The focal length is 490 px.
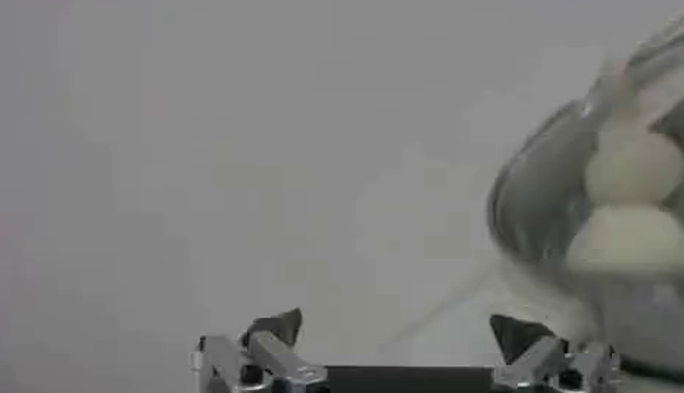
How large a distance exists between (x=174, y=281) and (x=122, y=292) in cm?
5.3

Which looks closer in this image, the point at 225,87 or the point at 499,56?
the point at 225,87

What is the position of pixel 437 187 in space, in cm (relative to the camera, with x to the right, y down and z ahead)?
(11.3, -1.0, 56.2)

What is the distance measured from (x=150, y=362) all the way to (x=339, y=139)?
326mm

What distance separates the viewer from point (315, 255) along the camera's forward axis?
0.56 metres

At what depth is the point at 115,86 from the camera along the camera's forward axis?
475 millimetres

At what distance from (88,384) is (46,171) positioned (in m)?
0.24

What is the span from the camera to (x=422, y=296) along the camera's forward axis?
57.7cm

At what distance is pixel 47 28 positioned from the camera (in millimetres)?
450

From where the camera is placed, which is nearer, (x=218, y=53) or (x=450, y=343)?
(x=218, y=53)

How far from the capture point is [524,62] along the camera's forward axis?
0.55 m

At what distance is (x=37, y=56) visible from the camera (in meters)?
0.45

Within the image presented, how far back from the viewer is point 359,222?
55.6 centimetres

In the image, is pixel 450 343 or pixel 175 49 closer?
pixel 175 49

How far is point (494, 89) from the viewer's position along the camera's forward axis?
553 mm

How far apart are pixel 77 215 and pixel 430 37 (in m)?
0.41

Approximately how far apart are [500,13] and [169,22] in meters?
0.35

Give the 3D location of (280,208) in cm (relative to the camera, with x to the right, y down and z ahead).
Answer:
(-6.6, 1.3, 53.8)

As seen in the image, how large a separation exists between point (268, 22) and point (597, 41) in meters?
0.39

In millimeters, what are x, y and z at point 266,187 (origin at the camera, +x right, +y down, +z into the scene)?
(-80, -9, 531)

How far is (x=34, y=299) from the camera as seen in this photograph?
0.52 metres
